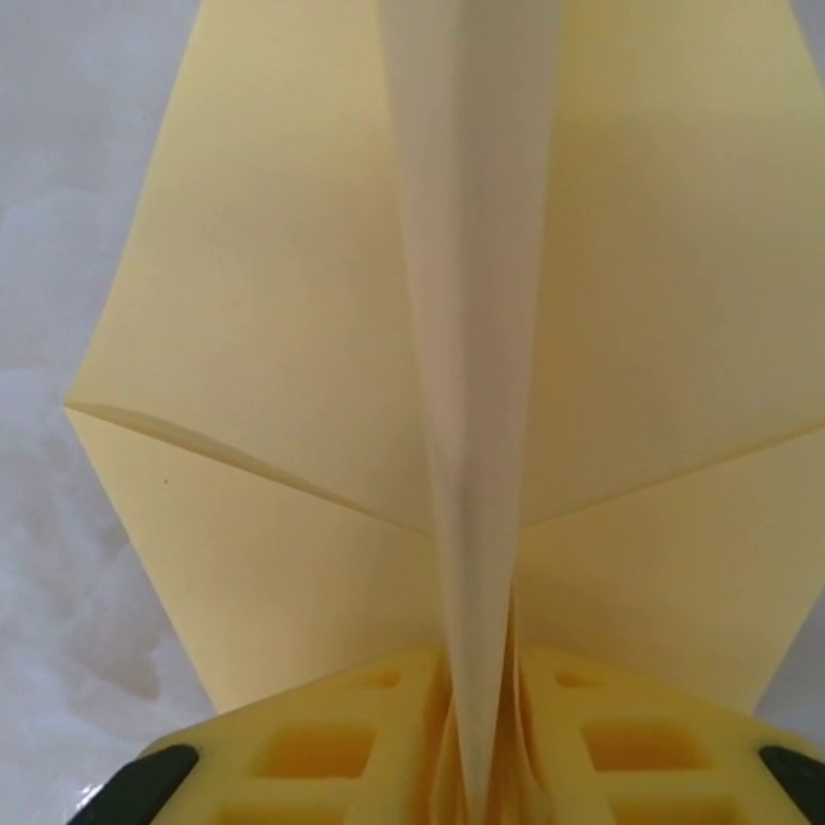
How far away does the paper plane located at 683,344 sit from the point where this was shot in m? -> 0.093 m
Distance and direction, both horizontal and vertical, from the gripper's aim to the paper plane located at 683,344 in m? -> right: 0.028 m; up: 0.041 m
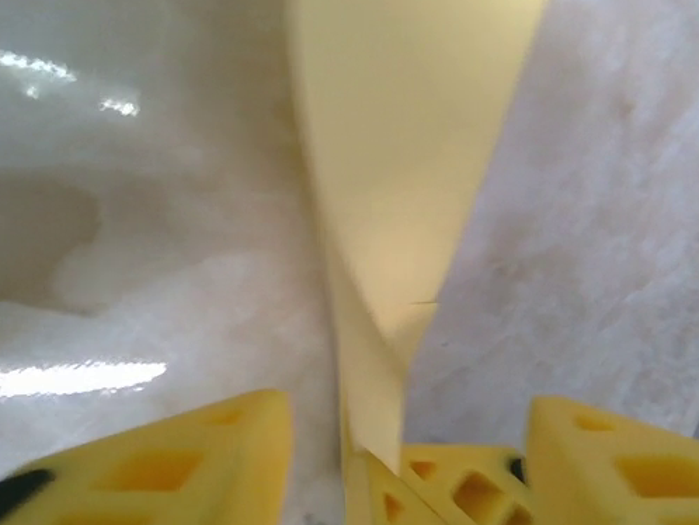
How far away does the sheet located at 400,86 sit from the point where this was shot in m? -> 0.142 m
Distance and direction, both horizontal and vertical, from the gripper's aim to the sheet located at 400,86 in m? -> left: 0.002 m; up: 0.040 m
